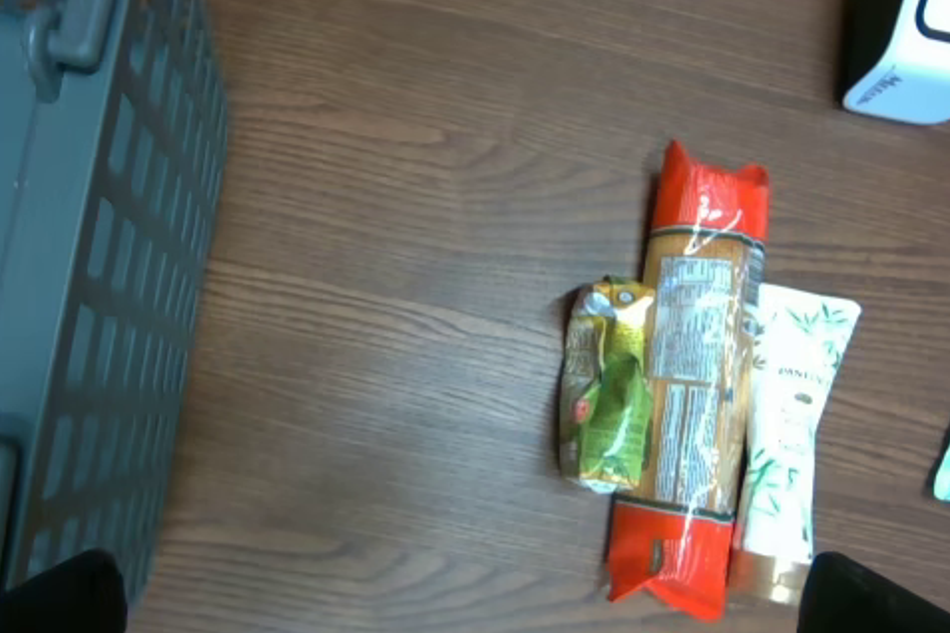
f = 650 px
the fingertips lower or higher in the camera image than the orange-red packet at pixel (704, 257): lower
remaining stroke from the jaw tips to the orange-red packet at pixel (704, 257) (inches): 13.2
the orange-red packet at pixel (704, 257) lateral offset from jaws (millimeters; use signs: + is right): +162
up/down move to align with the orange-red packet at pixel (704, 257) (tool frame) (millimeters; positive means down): +54
